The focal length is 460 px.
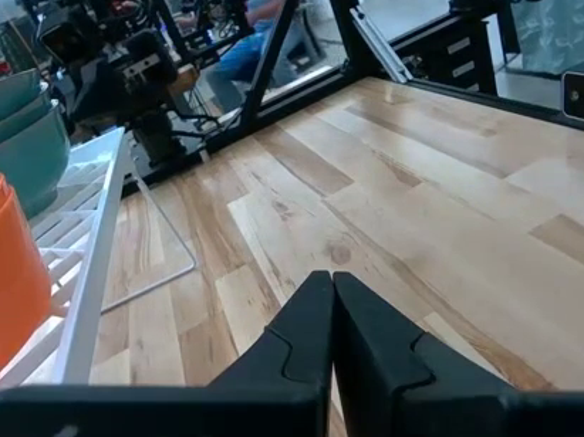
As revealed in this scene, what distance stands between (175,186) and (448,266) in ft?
1.534

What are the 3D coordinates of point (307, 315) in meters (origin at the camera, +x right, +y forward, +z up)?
(0.003, 0.080, -0.017)

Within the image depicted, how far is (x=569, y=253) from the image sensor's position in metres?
0.308

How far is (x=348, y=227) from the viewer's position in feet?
1.423

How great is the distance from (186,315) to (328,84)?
51.4 centimetres

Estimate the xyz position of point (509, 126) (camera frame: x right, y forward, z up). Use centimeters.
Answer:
(22.4, 47.0, 9.5)

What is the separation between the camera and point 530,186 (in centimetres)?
38.1

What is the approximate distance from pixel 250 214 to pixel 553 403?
0.500m

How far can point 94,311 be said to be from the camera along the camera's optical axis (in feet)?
0.623

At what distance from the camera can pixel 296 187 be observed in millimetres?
542

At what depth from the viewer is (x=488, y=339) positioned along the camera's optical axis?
27.9cm

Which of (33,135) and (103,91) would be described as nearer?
(33,135)

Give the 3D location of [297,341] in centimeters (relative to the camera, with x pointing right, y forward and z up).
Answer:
(0.1, 7.0, -1.9)

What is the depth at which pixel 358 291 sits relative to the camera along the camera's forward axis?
9.3cm

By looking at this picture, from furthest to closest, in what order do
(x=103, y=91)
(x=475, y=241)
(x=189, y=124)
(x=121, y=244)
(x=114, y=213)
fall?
(x=189, y=124)
(x=121, y=244)
(x=103, y=91)
(x=475, y=241)
(x=114, y=213)

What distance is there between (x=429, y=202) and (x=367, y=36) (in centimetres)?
38.6

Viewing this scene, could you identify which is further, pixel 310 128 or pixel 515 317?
pixel 310 128

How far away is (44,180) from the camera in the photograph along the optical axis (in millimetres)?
303

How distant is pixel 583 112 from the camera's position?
1.330 feet

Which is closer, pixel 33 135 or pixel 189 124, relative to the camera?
pixel 33 135

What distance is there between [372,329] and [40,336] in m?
0.164

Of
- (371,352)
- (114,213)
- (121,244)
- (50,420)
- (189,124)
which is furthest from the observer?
(189,124)

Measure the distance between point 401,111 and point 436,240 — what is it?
0.290 meters
